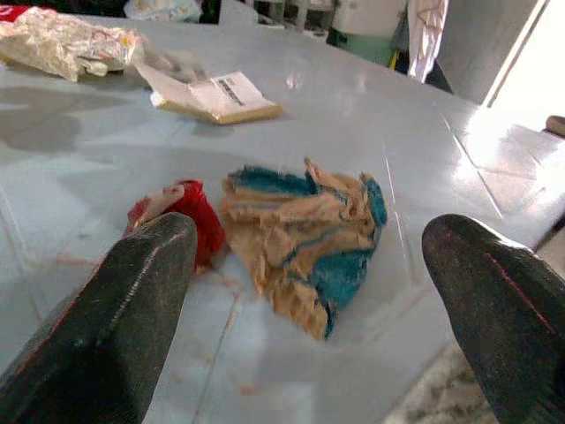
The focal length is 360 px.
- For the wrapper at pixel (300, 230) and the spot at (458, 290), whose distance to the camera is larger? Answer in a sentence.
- Seen from the camera, of the wrapper at pixel (300, 230) and the spot at (458, 290) the further one is the wrapper at pixel (300, 230).
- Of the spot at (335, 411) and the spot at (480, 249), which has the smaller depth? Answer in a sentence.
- Looking at the spot at (335, 411) and the spot at (480, 249), the camera sits closer to the spot at (480, 249).
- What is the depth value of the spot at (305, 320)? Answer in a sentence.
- The distance from the camera to the spot at (305, 320) is 0.189 m.
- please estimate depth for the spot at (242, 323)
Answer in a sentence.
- The spot at (242, 323) lies at roughly 0.184 m from the camera.
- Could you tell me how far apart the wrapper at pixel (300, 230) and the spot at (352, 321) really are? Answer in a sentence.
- Going straight from the wrapper at pixel (300, 230) to the spot at (352, 321) covers 0.058 m.
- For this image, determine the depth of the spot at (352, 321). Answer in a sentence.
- The estimated depth of the spot at (352, 321) from the camera is 0.198 m.
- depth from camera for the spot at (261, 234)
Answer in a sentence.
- Measured from the camera, the spot at (261, 234) is 0.211 m away.
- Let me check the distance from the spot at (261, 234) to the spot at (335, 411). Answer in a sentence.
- The distance separating the spot at (261, 234) and the spot at (335, 411) is roughly 0.097 m.
